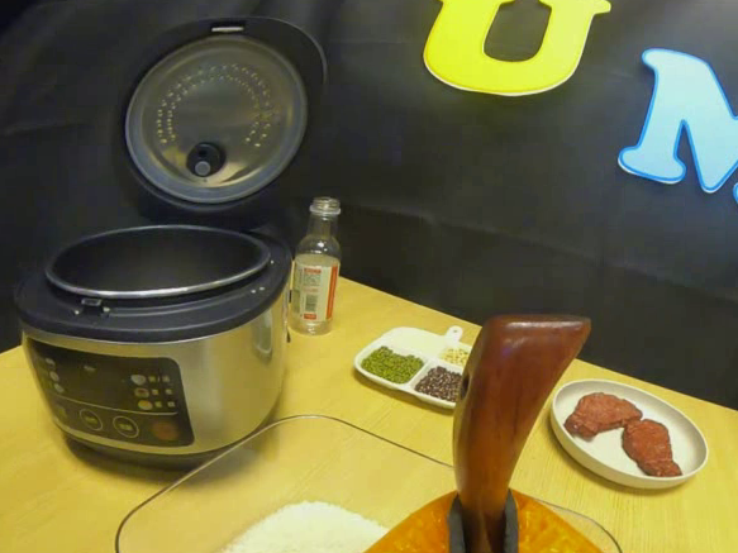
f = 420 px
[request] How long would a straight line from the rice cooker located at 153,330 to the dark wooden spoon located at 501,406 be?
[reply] Estimated: 8.3 inches.
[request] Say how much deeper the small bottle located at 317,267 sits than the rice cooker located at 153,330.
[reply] Just about 11.7 inches.
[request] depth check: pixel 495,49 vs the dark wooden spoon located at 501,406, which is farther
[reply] I think pixel 495,49.
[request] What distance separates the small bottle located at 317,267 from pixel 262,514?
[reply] Best guess: 13.3 inches.
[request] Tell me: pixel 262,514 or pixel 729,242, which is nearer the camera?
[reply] I'd say pixel 262,514.
